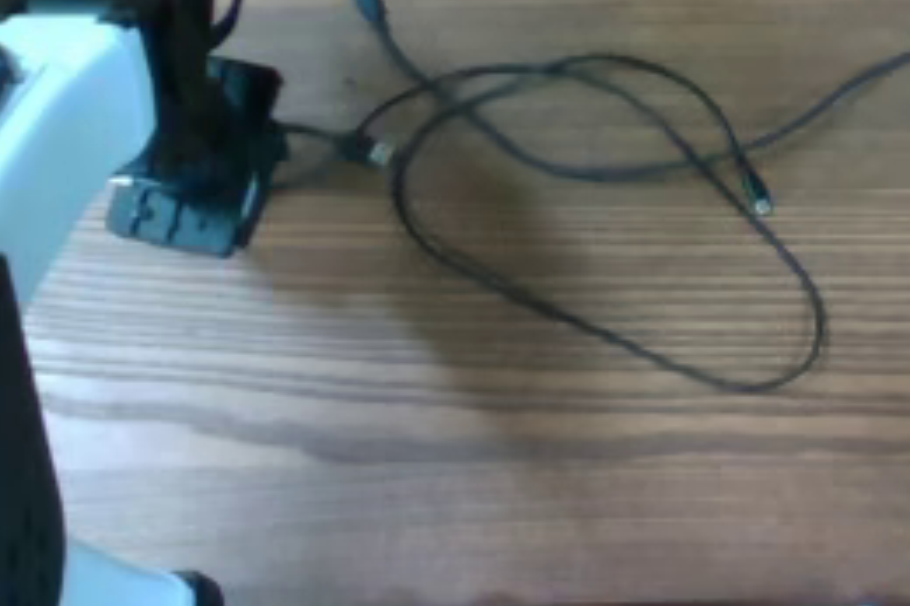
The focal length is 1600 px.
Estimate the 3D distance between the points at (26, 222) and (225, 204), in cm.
27.9
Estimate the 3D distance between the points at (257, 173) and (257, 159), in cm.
0.8
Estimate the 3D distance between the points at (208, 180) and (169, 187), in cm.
1.8
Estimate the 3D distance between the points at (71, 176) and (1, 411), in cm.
13.4
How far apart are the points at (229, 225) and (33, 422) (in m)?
0.33
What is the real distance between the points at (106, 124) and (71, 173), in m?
0.04
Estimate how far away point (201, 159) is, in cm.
75.9
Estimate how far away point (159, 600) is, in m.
0.66
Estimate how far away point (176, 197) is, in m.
0.80
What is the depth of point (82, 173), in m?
0.58
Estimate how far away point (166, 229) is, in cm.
80.2
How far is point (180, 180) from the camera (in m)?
0.77
